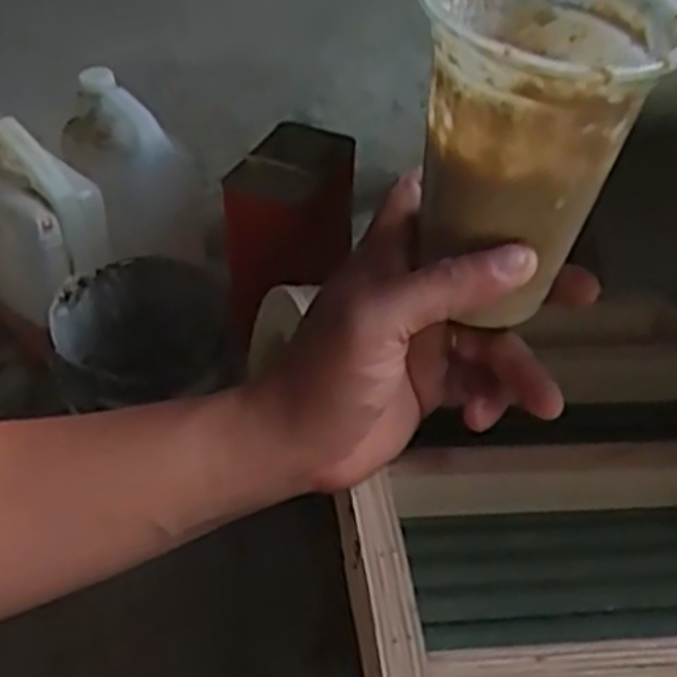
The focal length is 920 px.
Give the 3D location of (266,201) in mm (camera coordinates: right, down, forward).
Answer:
(-83, -158, 1070)

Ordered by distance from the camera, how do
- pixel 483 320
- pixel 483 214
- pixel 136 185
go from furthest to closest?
pixel 136 185
pixel 483 320
pixel 483 214

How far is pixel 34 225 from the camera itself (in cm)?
101.7

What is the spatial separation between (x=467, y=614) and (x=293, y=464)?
0.333 ft

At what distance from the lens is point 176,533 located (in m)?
0.365

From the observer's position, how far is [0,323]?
118.0cm

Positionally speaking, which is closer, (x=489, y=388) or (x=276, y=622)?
(x=489, y=388)

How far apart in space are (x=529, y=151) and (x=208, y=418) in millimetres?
153

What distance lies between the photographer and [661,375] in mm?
518

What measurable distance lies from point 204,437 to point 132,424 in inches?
1.22

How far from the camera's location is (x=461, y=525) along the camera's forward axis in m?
0.414

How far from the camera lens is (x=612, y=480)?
16.83 inches

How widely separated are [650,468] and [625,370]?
98mm

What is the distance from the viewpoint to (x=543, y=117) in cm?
30.2

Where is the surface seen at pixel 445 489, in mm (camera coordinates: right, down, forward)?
(48, 68, 410)

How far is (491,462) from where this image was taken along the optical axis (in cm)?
41.4

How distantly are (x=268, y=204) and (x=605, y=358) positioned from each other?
0.617m

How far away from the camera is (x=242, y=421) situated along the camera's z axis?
350mm

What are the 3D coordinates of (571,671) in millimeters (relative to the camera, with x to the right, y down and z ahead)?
(89, 128, 345)

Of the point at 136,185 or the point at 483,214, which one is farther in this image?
the point at 136,185

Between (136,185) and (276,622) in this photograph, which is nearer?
(276,622)

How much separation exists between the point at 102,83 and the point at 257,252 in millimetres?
271

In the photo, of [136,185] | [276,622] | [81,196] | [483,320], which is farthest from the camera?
[136,185]
